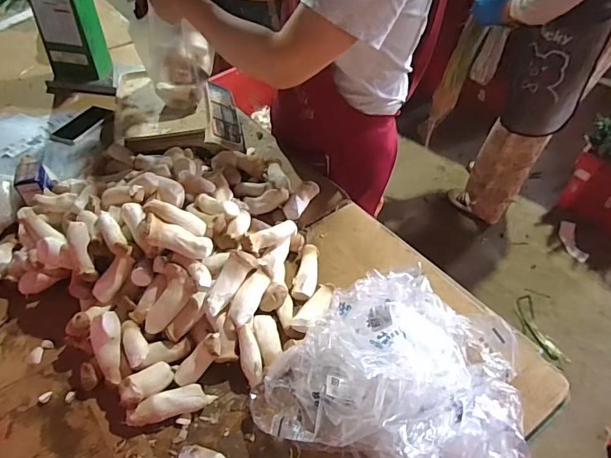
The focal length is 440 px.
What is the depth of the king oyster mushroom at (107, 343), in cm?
66.1
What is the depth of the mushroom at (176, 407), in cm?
64.5
